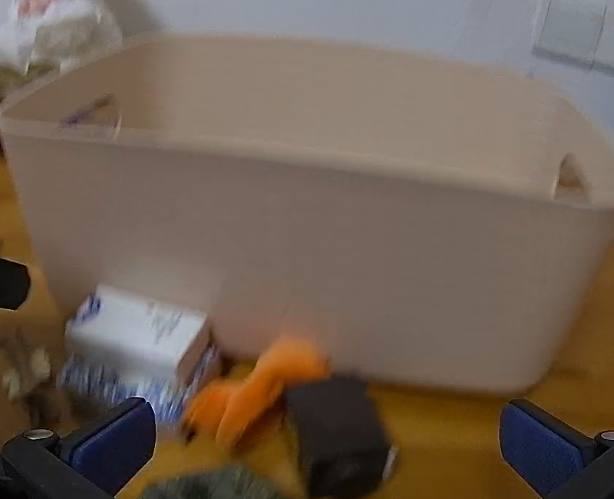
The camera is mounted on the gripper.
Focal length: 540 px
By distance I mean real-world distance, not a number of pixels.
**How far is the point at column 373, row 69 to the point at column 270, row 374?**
0.237 meters

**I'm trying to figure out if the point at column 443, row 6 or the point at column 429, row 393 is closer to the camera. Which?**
the point at column 429, row 393

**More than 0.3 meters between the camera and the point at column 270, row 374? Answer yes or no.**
no

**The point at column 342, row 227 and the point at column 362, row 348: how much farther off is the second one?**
0.037 meters

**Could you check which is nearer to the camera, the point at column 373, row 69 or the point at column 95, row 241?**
the point at column 95, row 241

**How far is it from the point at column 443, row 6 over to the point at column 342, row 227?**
0.526 meters

